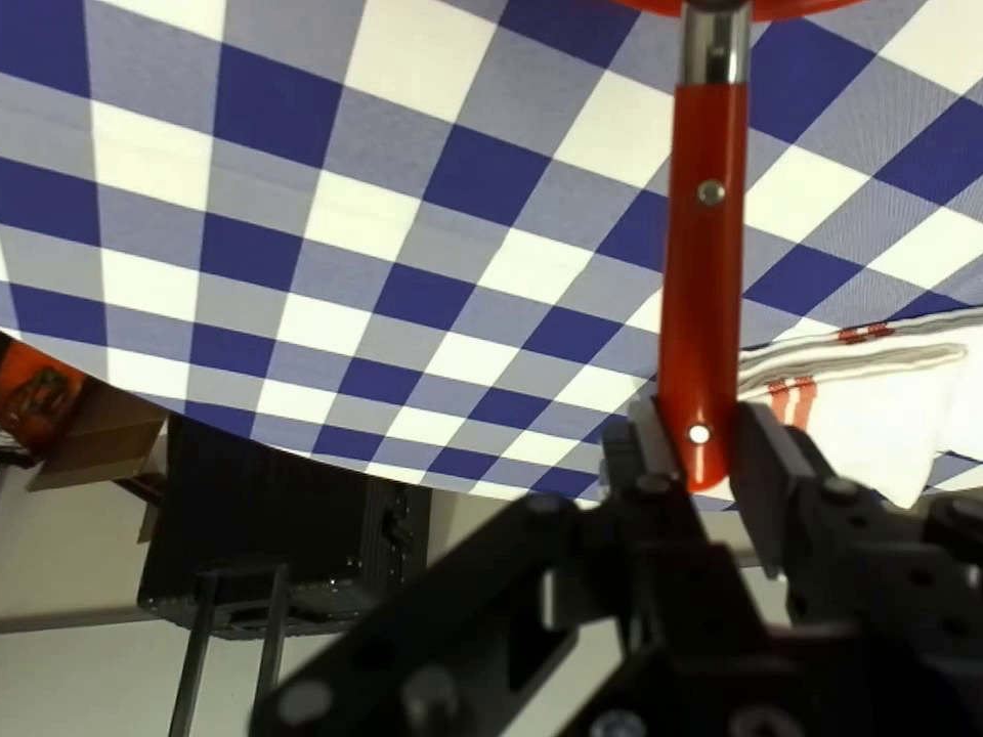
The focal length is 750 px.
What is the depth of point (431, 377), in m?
0.423
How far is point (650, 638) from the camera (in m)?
0.098
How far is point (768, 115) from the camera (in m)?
0.271
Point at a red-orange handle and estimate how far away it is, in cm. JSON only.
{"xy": [707, 165], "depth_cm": 15.5}
